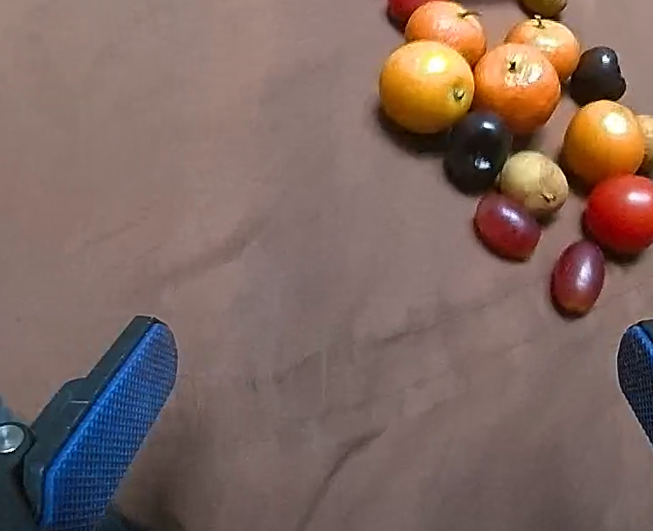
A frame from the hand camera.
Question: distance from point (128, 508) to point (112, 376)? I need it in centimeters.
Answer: 8.2 cm

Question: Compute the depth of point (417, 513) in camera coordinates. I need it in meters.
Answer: 0.154 m

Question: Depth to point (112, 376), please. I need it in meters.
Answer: 0.092 m

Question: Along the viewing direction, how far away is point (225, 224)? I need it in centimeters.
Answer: 19.5 cm

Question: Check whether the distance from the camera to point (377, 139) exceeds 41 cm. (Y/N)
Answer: N

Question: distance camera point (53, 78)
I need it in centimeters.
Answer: 22.2 cm

